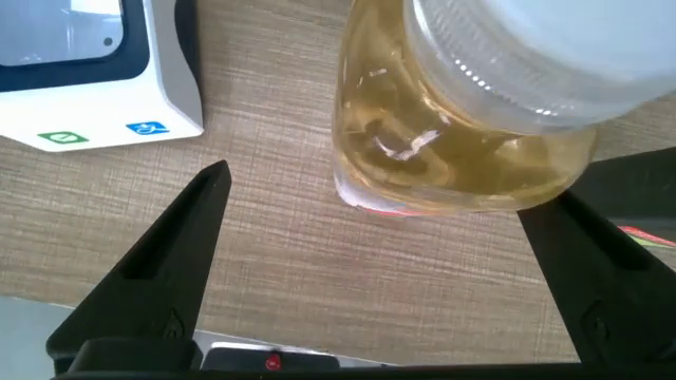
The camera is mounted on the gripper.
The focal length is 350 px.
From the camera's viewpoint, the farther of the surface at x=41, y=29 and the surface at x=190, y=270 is the surface at x=41, y=29.
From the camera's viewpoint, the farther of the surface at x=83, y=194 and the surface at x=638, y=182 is the surface at x=83, y=194.
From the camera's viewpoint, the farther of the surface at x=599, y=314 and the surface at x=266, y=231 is the surface at x=266, y=231.
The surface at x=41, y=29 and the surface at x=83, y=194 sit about 0.096 meters from each other.
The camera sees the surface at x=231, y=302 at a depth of 0.207 meters.
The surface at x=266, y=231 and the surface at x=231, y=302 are 0.047 meters apart.
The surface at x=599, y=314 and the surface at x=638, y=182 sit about 0.124 meters from each other.
